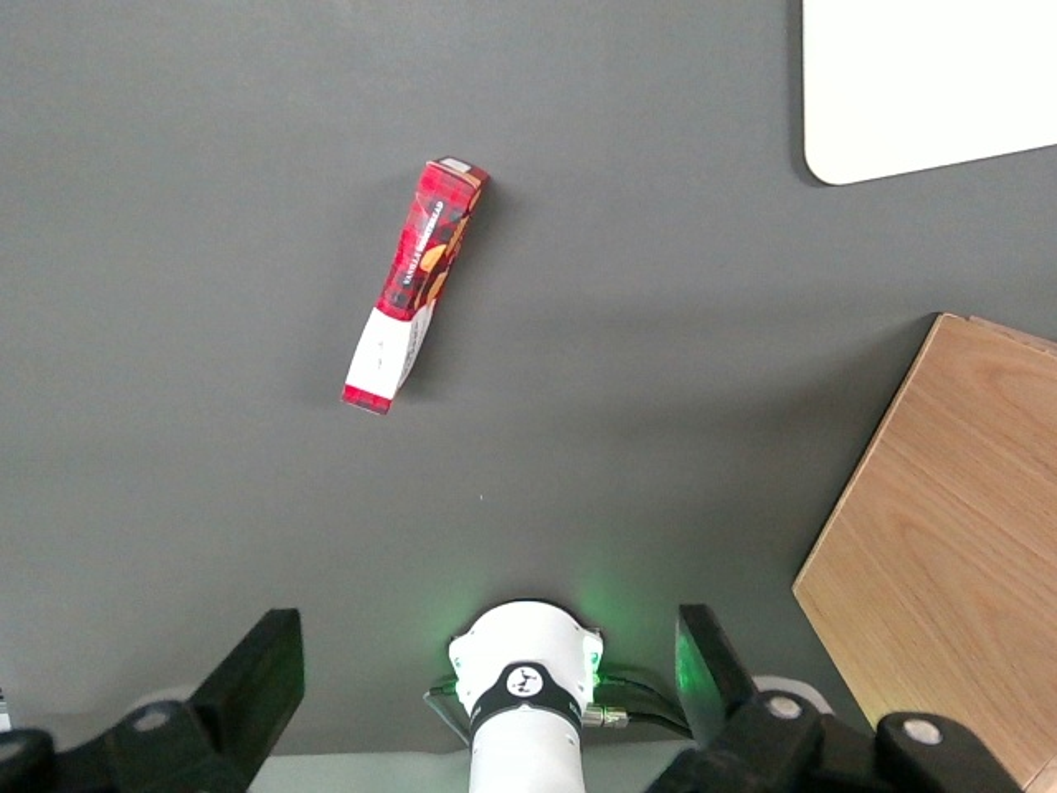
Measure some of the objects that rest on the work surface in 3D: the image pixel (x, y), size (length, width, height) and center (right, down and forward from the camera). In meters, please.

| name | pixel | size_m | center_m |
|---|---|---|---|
| red and white box | [448, 190] | [0.229, 0.048, 0.090] | [-0.100, -0.095, 0.561] |

